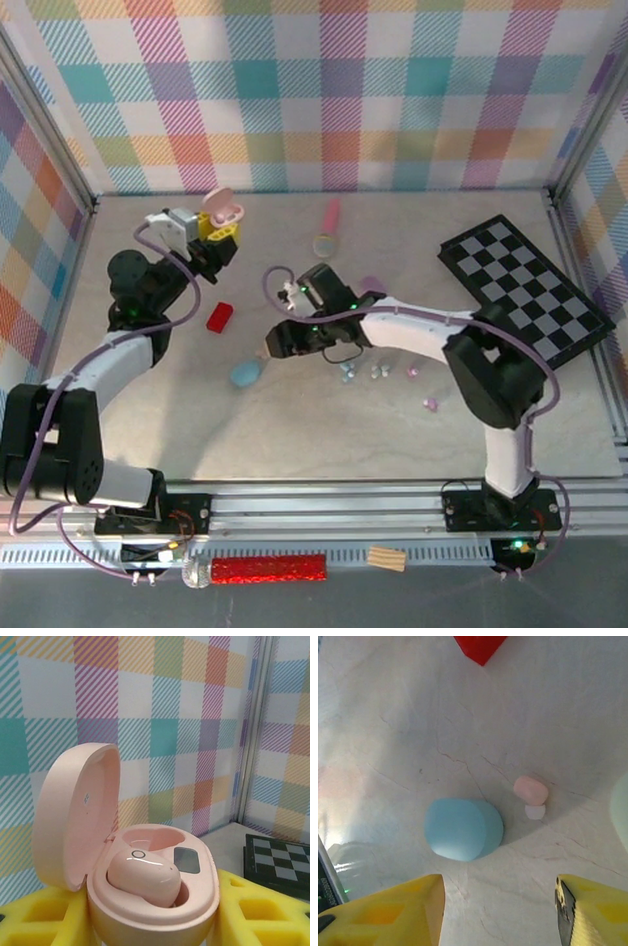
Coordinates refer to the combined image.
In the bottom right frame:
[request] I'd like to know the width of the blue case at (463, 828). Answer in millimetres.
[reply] 39 millimetres
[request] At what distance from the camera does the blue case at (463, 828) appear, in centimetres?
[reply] 16.0 centimetres
